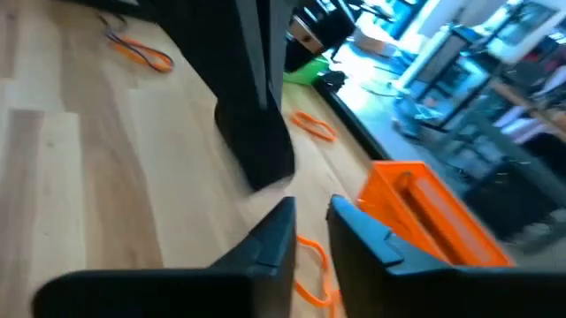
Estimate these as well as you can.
Input: What's the range from the camera to point x=468, y=175? Round it.
Output: Roughly 285 cm.
Input: Estimate the distance that separates point x=339, y=249 and point x=468, y=175. Round it.
Output: Roughly 330 cm.
Input: How far into the scene is point x=299, y=178, counting from the camera? Round it.
Output: Roughly 33 cm.
Input: camera distance: point x=431, y=210 less than point x=340, y=300? (Y/N)
Output: N.
Input: Point x=9, y=243 — depth? Round it.
Output: Roughly 17 cm.
Input: Calculate the distance from point x=431, y=210 to point x=340, y=300. Round it.
Output: Roughly 20 cm.
